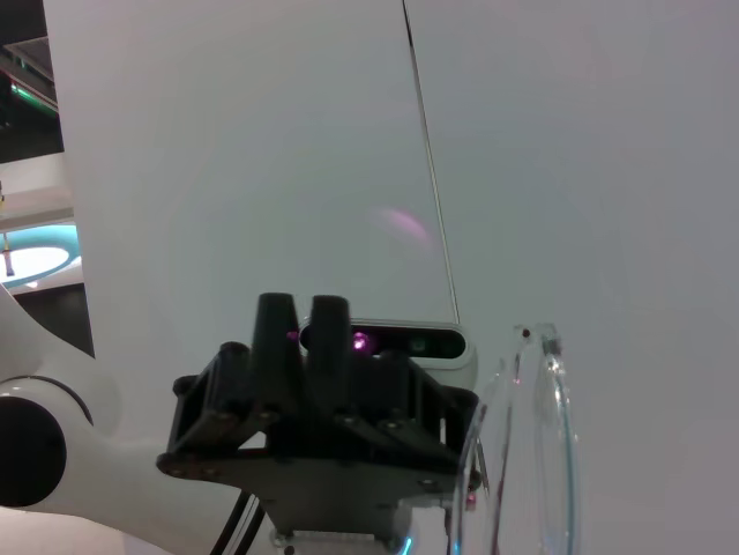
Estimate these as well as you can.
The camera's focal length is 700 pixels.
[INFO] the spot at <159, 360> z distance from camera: 747 mm
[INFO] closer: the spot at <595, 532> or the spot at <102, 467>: the spot at <102, 467>
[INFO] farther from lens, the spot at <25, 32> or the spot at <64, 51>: the spot at <25, 32>
